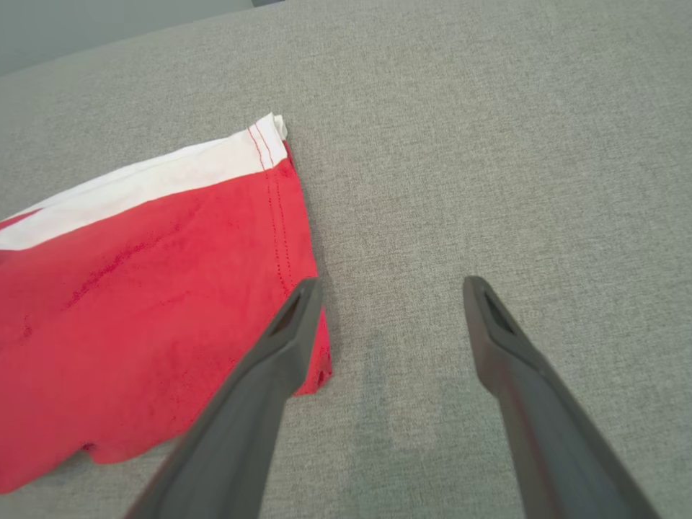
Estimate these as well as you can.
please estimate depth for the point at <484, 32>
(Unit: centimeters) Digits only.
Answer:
23.8
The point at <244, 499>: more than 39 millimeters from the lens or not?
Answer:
Yes
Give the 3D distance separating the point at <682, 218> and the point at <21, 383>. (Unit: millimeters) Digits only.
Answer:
348
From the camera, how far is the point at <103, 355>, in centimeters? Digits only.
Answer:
17.6
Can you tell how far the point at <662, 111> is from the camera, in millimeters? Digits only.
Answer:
195
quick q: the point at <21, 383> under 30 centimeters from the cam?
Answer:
Yes
